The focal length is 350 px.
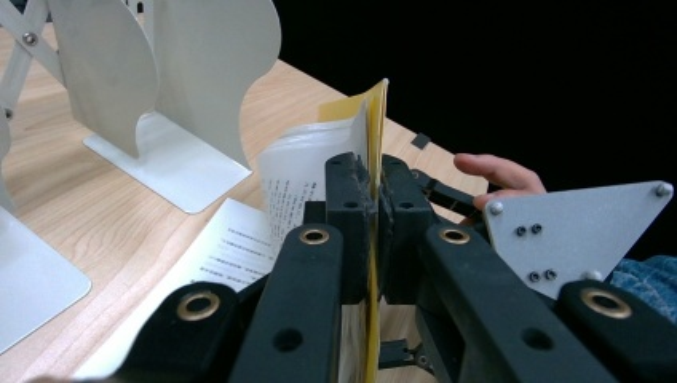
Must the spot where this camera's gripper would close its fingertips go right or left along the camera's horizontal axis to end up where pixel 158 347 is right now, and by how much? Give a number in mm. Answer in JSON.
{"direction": "left", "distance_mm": 31}

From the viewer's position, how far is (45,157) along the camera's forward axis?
290 millimetres

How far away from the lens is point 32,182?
26.9 cm

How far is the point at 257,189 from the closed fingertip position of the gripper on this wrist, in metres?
0.25

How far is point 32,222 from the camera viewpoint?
0.25 meters

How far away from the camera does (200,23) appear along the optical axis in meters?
0.29

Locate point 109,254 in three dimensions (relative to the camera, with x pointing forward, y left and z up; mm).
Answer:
(248, 165, -45)

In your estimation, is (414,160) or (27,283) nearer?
(27,283)

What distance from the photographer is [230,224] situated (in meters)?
0.30

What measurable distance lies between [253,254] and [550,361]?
0.26 metres

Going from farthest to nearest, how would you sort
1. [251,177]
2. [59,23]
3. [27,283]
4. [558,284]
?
[251,177]
[59,23]
[27,283]
[558,284]

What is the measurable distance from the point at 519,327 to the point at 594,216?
0.15 m

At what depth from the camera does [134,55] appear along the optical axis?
232 mm

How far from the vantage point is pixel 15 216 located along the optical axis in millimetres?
246

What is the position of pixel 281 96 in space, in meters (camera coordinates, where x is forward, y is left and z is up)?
(0.492, 0.081, 0.135)

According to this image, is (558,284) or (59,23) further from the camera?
(59,23)

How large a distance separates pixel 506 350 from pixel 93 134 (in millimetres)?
382

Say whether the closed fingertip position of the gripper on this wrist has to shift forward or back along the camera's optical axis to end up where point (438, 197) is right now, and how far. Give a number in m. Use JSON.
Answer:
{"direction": "forward", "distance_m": 0.120}

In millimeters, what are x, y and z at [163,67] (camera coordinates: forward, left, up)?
(340, 173, 123)

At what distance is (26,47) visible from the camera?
24.6cm

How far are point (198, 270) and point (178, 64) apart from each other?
0.20 m

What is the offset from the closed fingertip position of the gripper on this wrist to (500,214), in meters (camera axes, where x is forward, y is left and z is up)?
(0.066, -0.077, -0.016)

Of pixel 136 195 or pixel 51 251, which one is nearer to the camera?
pixel 51 251

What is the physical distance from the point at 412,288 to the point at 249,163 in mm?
306

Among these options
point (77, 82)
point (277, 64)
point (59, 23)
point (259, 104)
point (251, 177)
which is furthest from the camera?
point (277, 64)

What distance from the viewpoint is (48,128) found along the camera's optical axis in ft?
1.03

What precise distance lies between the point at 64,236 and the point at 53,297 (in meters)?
0.05
